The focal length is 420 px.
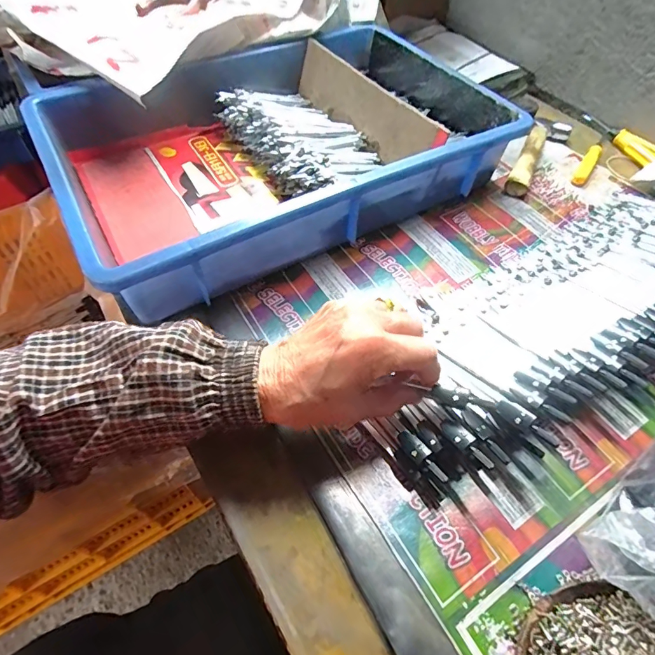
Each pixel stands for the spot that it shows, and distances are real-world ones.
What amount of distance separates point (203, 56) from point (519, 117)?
1.120 ft

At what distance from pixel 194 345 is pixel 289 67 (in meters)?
0.442

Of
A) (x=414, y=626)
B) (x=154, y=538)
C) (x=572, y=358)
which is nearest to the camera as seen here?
(x=414, y=626)

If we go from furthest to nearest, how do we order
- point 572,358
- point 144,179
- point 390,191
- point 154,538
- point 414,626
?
point 154,538
point 144,179
point 390,191
point 572,358
point 414,626

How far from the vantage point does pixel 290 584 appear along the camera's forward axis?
0.248m

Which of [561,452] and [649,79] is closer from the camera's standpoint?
[561,452]

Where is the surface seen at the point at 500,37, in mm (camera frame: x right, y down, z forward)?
(252, -421, 616)

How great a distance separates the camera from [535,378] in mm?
289

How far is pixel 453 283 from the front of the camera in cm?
39.6

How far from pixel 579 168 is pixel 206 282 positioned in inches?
17.22

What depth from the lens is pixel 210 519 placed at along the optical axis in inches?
34.15

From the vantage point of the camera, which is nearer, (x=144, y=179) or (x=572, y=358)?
(x=572, y=358)

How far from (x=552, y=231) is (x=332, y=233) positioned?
0.229 m

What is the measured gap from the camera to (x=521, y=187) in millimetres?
461

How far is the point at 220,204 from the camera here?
0.450 metres

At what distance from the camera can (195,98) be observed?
0.494m

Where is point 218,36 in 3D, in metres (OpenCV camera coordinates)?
(-0.118, -0.316, 0.459)

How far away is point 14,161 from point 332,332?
0.779 meters

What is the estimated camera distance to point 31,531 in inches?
22.57

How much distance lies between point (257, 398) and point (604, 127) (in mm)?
580

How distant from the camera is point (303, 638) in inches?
9.23

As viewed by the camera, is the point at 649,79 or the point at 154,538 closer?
the point at 649,79

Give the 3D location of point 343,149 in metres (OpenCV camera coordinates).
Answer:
(0.017, -0.190, 0.453)
